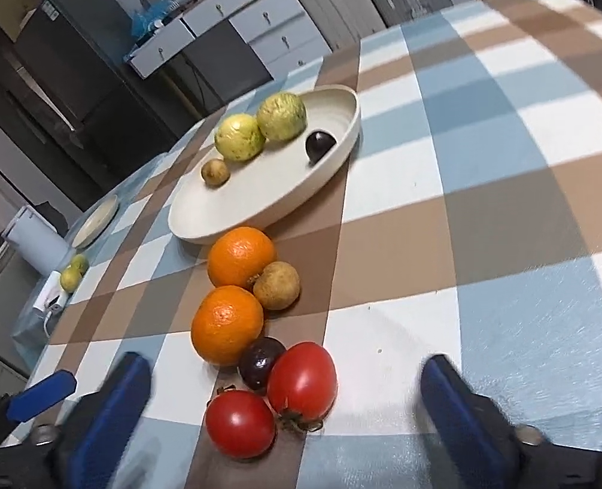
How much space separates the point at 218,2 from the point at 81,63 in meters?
0.934

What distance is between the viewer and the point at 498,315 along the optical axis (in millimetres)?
134

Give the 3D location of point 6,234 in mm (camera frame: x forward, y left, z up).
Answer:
(901, 941, 46)

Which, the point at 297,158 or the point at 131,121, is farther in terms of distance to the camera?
the point at 131,121

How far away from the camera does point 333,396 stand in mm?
140

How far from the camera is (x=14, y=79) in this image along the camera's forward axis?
1.846 m

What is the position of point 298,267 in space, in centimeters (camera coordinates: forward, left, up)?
(22.2, 0.1, -1.4)

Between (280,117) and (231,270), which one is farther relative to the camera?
(280,117)

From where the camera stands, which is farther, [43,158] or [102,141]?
[43,158]

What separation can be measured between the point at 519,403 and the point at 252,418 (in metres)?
0.103

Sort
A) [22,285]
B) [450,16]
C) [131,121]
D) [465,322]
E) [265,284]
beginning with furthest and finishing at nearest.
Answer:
1. [131,121]
2. [22,285]
3. [450,16]
4. [265,284]
5. [465,322]

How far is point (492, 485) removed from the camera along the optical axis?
6.0 cm

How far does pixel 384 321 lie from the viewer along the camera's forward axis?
16.4cm

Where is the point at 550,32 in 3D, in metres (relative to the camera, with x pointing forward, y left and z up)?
(0.254, -0.247, 0.211)

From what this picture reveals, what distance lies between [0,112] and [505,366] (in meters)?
3.318

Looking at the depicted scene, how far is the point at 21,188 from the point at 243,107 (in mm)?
3240

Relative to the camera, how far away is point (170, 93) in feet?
6.861

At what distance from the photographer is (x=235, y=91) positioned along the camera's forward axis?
2.341 m

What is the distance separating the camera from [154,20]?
67.70 inches

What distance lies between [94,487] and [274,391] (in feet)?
0.277

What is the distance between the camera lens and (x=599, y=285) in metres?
0.113

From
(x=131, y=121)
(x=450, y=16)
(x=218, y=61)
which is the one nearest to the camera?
(x=450, y=16)

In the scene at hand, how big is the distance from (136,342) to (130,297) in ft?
0.236
